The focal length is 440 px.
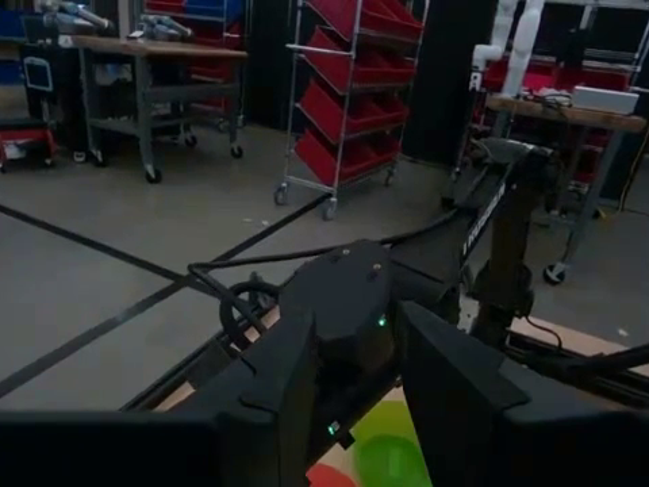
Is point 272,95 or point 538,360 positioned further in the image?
point 272,95

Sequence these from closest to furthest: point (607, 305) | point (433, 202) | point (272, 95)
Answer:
point (607, 305)
point (433, 202)
point (272, 95)

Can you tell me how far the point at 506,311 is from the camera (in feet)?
2.288

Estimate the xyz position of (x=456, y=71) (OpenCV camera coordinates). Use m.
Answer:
(1.387, -1.817, 4.629)

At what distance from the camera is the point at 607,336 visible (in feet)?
7.522

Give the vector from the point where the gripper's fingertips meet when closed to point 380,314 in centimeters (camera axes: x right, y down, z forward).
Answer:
(2.2, 2.0, 13.6)

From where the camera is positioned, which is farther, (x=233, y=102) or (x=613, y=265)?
(x=233, y=102)

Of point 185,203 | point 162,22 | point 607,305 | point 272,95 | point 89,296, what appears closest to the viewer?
point 89,296

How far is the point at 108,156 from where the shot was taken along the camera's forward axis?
4073mm

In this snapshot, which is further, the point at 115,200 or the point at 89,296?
the point at 115,200

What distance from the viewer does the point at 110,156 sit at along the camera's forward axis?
4.103 meters

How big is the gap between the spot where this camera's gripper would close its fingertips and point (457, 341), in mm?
31

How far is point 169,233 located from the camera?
111.72 inches

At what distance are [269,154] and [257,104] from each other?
1098 mm

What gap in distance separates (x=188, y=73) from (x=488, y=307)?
436.8cm

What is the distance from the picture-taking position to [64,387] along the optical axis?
5.103 feet

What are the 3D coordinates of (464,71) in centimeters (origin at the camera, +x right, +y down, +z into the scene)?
(146.5, -180.7, 460.5)

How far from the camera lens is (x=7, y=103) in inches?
207.56

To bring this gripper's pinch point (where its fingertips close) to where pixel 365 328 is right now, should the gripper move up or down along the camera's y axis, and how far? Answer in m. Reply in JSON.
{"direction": "down", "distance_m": 0.026}

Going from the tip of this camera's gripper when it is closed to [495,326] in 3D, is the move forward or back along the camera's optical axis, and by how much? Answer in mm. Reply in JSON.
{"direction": "forward", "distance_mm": 618}

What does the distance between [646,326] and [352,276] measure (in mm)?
2832

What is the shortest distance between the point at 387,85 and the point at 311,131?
778 millimetres

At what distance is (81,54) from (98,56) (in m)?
0.137

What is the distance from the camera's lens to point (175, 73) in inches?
161.40

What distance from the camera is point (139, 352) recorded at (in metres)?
1.782

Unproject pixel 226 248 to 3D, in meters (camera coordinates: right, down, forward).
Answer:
(-0.616, 0.030, 2.742)

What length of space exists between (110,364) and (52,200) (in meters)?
1.923
